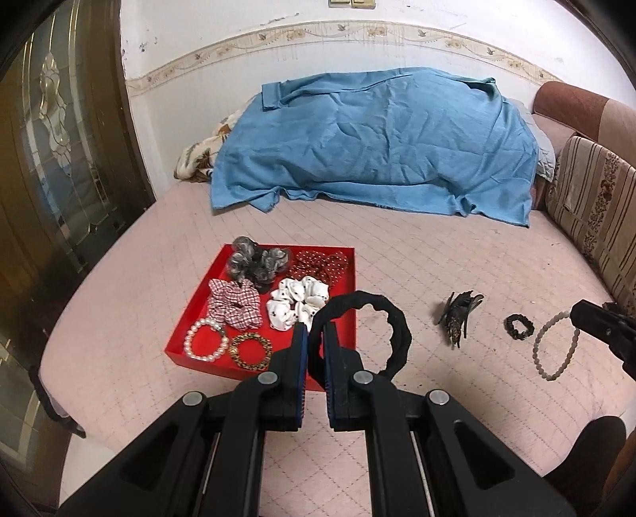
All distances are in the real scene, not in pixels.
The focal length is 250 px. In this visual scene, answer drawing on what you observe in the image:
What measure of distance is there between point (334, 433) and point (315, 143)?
0.62 meters

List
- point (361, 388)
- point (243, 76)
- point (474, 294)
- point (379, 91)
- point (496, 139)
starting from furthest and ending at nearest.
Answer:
point (243, 76) > point (379, 91) > point (496, 139) > point (474, 294) > point (361, 388)

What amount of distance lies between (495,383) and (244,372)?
0.32m

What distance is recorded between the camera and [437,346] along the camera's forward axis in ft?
0.95

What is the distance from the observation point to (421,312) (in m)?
0.34

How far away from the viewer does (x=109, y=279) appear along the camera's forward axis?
16.71 inches

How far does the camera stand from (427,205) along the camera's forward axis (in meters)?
0.57

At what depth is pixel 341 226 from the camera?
521mm

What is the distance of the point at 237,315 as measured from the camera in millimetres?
309

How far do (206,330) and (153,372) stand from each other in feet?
0.35

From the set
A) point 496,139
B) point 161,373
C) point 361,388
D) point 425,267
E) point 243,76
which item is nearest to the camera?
point 361,388

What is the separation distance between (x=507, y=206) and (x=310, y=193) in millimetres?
583

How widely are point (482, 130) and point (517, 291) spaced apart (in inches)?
17.15

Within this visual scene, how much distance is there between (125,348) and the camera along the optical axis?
288mm

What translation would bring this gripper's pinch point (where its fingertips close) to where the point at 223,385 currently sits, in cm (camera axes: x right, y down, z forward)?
(-11.2, 10.9, 12.8)

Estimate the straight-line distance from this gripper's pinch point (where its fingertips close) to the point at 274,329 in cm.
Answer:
20.2

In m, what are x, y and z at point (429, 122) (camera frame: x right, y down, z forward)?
(0.293, -0.371, 0.495)

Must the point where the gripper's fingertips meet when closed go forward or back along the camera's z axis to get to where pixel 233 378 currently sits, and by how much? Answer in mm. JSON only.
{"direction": "forward", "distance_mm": 133}

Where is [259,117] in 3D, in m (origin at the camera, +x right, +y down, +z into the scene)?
(-0.188, -0.507, 0.699)

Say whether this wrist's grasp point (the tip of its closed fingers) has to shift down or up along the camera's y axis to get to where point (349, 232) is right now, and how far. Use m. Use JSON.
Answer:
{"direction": "up", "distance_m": 0.107}

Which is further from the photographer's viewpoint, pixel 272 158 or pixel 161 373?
pixel 272 158

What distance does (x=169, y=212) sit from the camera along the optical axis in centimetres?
62.9

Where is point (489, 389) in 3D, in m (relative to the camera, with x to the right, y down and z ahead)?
(0.222, 0.156, 0.224)

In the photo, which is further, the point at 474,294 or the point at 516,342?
the point at 474,294

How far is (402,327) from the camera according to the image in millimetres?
122

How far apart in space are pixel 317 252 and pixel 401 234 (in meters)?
0.20

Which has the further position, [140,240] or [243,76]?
[243,76]
